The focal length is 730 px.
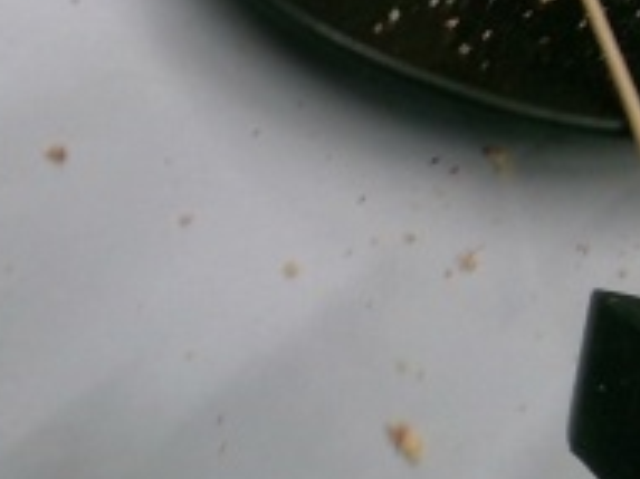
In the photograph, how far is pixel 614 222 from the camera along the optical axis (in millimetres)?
171

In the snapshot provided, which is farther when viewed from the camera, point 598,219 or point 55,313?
point 598,219

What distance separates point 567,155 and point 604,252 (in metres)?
0.025

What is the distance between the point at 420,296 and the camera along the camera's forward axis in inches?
5.97

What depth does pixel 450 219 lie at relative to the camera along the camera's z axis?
0.163m

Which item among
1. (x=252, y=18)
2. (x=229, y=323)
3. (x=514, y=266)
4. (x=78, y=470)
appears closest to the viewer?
(x=78, y=470)

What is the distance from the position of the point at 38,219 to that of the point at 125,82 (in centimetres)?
4.2

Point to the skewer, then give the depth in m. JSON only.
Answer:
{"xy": [628, 105], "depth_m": 0.157}

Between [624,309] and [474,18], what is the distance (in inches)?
4.13

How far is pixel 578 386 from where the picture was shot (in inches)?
3.91

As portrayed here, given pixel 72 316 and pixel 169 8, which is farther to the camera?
pixel 169 8

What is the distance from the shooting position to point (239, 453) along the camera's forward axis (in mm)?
127

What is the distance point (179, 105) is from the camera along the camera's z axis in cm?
16.5

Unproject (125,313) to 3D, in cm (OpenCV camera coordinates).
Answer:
(-3.7, 1.4, 13.6)

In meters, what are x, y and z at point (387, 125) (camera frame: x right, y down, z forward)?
(0.014, -0.026, 0.173)

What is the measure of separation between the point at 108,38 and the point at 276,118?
0.046m

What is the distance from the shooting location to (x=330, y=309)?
0.146 meters

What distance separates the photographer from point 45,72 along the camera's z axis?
16.2 cm
